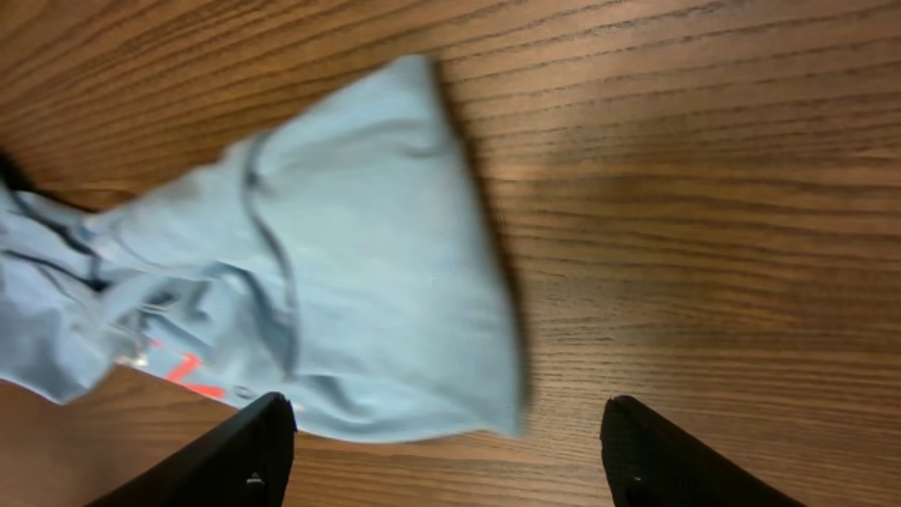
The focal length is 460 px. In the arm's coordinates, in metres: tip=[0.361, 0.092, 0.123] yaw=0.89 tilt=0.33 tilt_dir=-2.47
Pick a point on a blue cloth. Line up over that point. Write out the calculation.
Blue cloth: pixel (292, 275)
Going straight down, the gripper lands at: (538, 233)
Gap right in the image ≈ -0.131 m
Gap up in the image ≈ -0.035 m
Image right, in the arm's axes = (cos(yaw), sin(yaw)) = (cos(0.89), sin(0.89)) = (0.629, 0.777)
Image up, in the arm's axes = (-sin(yaw), cos(yaw)) = (-0.777, 0.629)
Move = gap right × image right + gap up × image up = -0.131 × (0.629, 0.777) + (-0.035) × (-0.777, 0.629) = (-0.055, -0.124) m
Target = tip + move = (0.361, 0.092) + (-0.055, -0.124) = (0.306, -0.032) m
Length of the move = √((-0.055)² + (-0.124)²) = 0.136 m
Lined up to begin with (within 0.02 m)? 0.136 ≥ 0.02, so no
